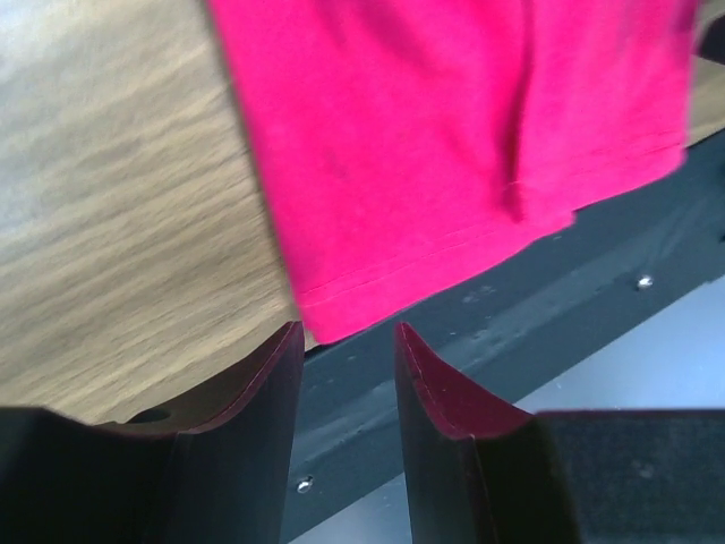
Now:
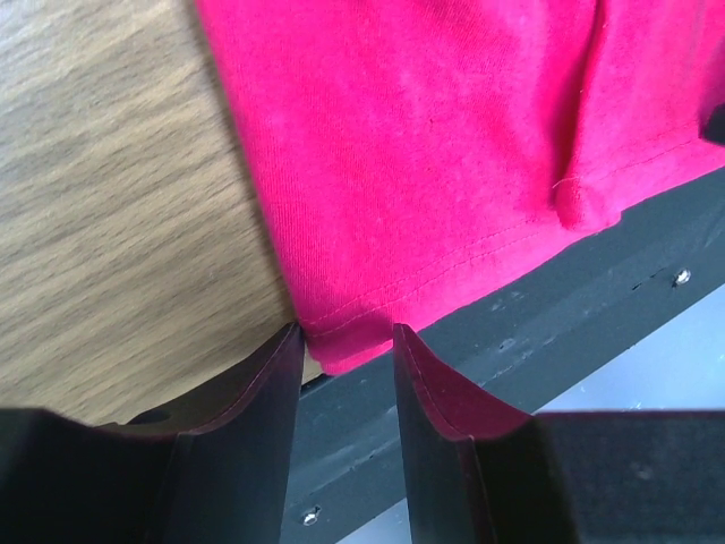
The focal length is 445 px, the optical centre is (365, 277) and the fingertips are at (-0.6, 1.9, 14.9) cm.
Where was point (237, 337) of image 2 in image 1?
[244, 306]
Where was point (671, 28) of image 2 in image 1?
[596, 64]
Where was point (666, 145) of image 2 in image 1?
[605, 159]
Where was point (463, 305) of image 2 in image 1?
[436, 292]
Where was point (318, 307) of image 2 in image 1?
[311, 281]
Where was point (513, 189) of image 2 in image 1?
[472, 192]
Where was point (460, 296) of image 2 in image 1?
[433, 283]
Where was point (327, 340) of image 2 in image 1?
[319, 311]
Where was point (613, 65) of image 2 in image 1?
[545, 92]
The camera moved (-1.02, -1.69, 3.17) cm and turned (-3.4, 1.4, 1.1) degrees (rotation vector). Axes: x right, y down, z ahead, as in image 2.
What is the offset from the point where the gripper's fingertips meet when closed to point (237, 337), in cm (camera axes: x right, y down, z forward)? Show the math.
Match in image 1: (244, 306)
Lens distortion: small
Corrected for the turn = (244, 306) rotated by (3.4, -1.4, -1.1) degrees = (233, 282)
Parallax in y = 282 − 337 = -55 px
Pixels from centre = 282 − 277 = 5 px
Depth = (focal length × move down − pixels from centre × move ahead) / parallax = (445 × (-1.69) − 5 × 3.17) / (-55) = (-752.05 − 15.85) / (-55) = -767.9 / (-55) = 14.0 cm
Right of the camera = (x − centre x) × depth / focal length = (237 − 365) × 14.0 / 445 = -4.0 cm
Down from the camera = (y − centre y) × depth / focal length = (337 − 277) × 14.0 / 445 = 1.9 cm
From the fingertips = (right, down, depth) − fingertips = (-4.0, 1.9, 14.0) − (-0.6, 1.9, 14.9) = (-3.4, 0.0, -0.9) cm
Between the fingers? maybe
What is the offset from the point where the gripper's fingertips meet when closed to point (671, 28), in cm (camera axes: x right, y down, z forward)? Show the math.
Match in image 1: (596, 64)
Lens distortion: small
Corrected for the turn = (596, 64) rotated by (3.4, -1.4, -1.1) degrees = (585, 29)
Parallax in x = 585 − 671 = -86 px
Pixels from centre = 585 − 365 = 220 px
Depth = (focal length × move right − pixels from centre × move ahead) / parallax = (445 × (-1.02) − 220 × 3.17) / (-86) = (-453.9 − 697.4) / (-86) = -1151.3 / (-86) = 13.4 cm
Right of the camera = (x − centre x) × depth / focal length = (671 − 365) × 13.4 / 445 = 9.2 cm
Down from the camera = (y − centre y) × depth / focal length = (28 − 277) × 13.4 / 445 = -7.5 cm
From the fingertips = (right, down, depth) − fingertips = (9.2, -7.5, 13.4) − (-0.6, 1.9, 14.9) = (9.8, -9.4, -1.5) cm
Between the fingers? no
